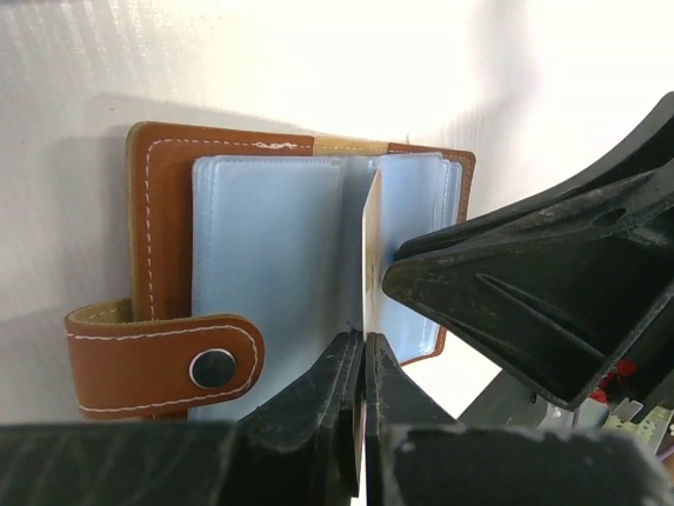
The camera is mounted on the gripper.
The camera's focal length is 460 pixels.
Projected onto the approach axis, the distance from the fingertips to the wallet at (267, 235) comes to 0.011 metres.
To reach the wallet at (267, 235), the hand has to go left.
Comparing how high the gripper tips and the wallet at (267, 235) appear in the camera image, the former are lower.
